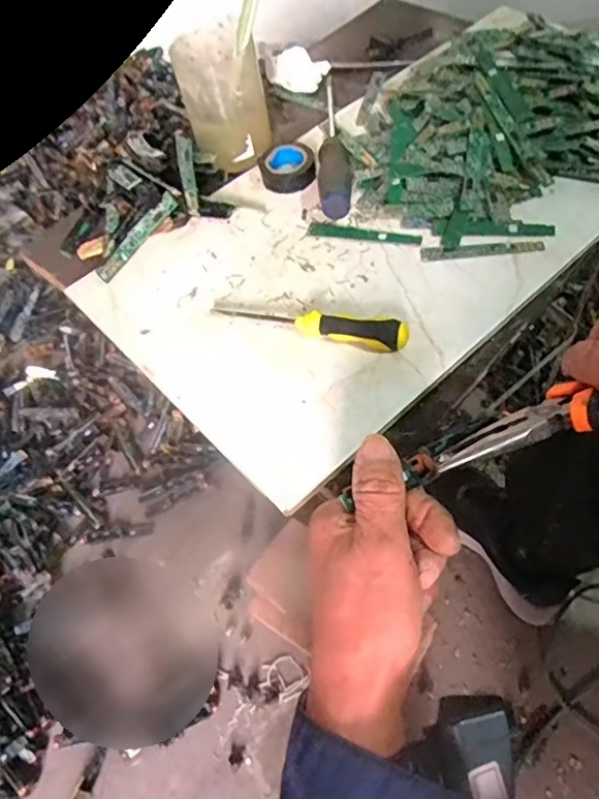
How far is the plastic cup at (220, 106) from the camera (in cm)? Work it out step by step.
Opposite edges: (204, 26), (246, 169)
Physical size parallel to the image plane ≈ 13.9 cm
Size in the image = √((246 - 204)² + (169 - 26)²) = 149 px
Focal length ≈ 580 px
Distance = focal length × physical size / size in the image = 580 × 13.9 / 149 = 54.1 cm
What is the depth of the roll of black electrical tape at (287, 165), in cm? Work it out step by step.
Opposite edges: (258, 166), (316, 166)
Physical size parallel to the image plane ≈ 5.3 cm
Size in the image = 316 - 258 = 58 px
Distance = focal length × physical size / size in the image = 580 × 5.3 / 58 = 53.0 cm
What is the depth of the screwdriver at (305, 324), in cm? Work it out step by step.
Opposite edges: (212, 313), (410, 332)
Physical size parallel to the image plane ≈ 15.0 cm
Size in the image = √((410 - 212)² + (332 - 313)²) = 199 px
Distance = focal length × physical size / size in the image = 580 × 15.0 / 199 = 43.7 cm
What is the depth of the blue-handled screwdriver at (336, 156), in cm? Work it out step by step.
Opposite edges: (331, 74), (331, 221)
Physical size parallel to the image plane ≈ 14.0 cm
Size in the image = 221 - 74 = 147 px
Distance = focal length × physical size / size in the image = 580 × 14.0 / 147 = 55.2 cm
